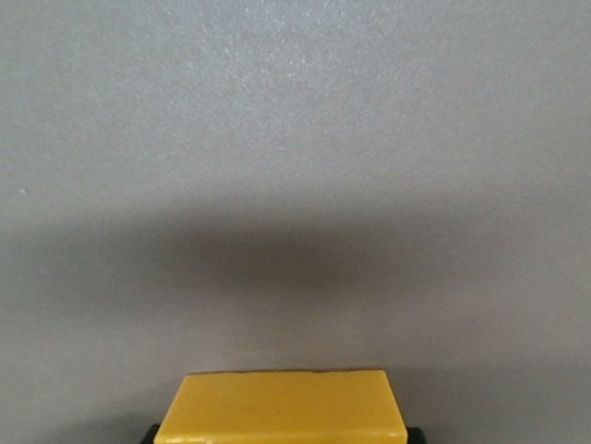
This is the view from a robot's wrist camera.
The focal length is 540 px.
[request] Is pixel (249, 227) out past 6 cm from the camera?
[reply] Yes.
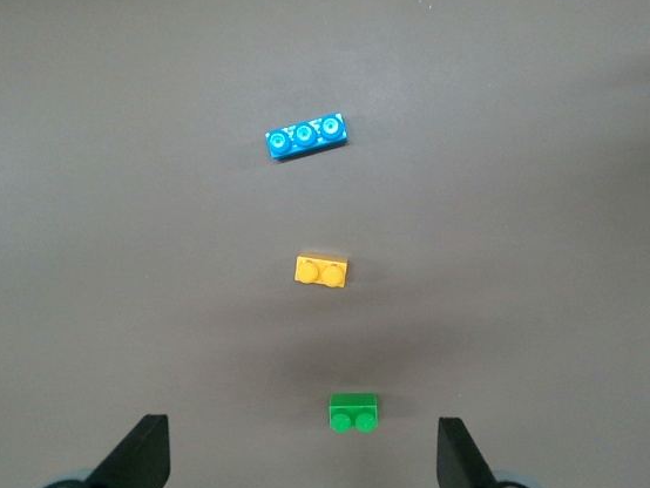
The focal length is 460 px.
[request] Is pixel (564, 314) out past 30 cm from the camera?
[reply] Yes.
